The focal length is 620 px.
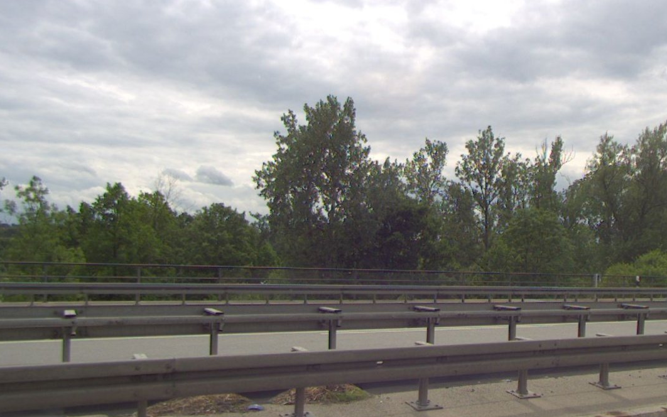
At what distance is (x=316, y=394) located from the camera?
605cm

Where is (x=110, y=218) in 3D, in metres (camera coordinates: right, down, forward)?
(-25.26, 1.25, 74.61)

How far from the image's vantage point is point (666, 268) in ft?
116

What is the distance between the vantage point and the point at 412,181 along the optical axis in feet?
195

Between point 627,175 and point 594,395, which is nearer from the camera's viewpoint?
point 594,395

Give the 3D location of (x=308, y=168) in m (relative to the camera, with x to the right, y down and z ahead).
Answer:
(-1.95, -3.14, 52.65)

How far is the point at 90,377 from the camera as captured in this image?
4550 millimetres

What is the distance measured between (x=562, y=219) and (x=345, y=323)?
2636 inches

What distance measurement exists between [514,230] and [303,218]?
19871mm

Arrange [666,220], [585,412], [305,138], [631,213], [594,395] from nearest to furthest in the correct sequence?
[585,412], [594,395], [305,138], [666,220], [631,213]

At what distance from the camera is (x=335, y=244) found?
5473 cm

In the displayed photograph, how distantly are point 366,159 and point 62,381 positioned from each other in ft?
176

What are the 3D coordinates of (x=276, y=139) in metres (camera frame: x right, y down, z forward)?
(-5.17, -6.16, 59.66)

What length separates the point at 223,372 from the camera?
4.95 meters

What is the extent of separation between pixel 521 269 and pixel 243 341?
4984 centimetres

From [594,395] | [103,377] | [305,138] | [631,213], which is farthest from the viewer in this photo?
[631,213]

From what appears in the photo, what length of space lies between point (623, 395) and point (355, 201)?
1807 inches

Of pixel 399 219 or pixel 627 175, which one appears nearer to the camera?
pixel 399 219

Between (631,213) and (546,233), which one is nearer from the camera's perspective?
(546,233)

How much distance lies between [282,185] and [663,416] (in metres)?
52.1

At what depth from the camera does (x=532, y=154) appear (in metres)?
72.2

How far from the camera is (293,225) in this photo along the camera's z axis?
59231 millimetres

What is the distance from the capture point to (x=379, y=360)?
18.1 ft
